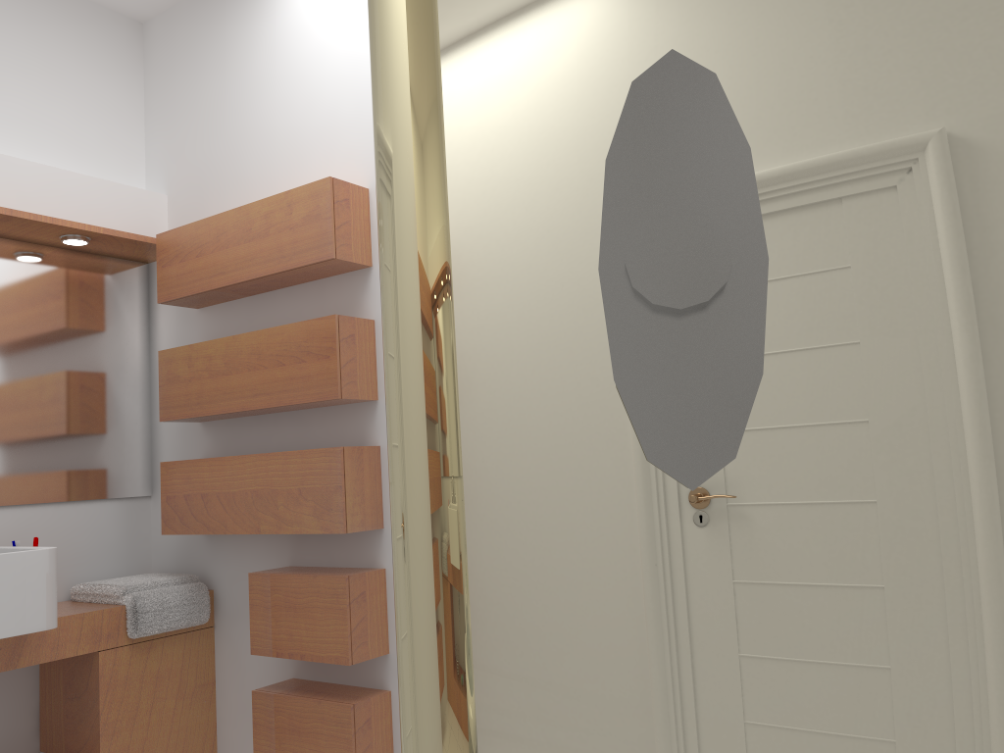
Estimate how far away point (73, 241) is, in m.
2.934
